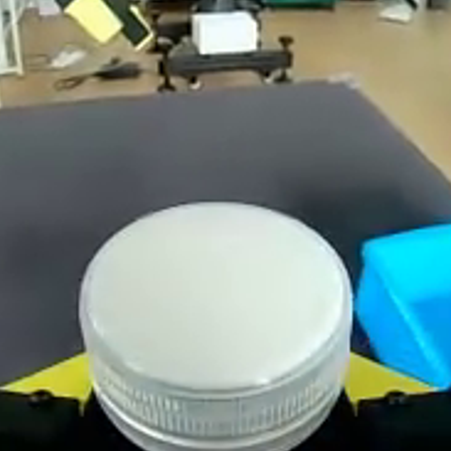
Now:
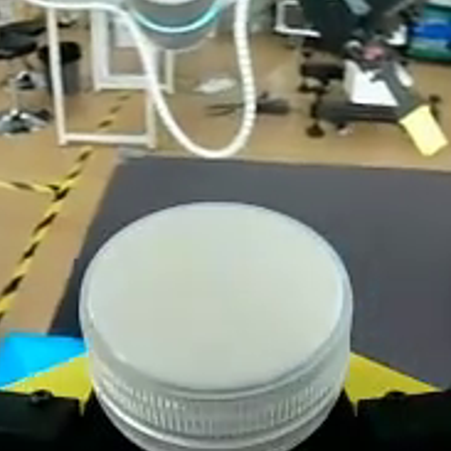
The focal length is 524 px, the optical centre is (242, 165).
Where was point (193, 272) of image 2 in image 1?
moved
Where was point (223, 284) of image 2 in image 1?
moved
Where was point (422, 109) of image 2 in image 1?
out of view
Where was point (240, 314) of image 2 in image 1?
moved
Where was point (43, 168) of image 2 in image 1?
out of view
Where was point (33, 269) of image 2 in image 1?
out of view
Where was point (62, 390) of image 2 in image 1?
on the gripper
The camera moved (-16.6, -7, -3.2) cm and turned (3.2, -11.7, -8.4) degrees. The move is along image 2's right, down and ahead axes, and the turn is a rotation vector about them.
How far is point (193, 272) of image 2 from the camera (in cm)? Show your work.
Match in image 1: it moved, so can't triangulate
Depth by eye ≈ 8.2 cm
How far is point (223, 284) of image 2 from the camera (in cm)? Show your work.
Match in image 1: it moved, so can't triangulate
Depth by eye ≈ 8.0 cm
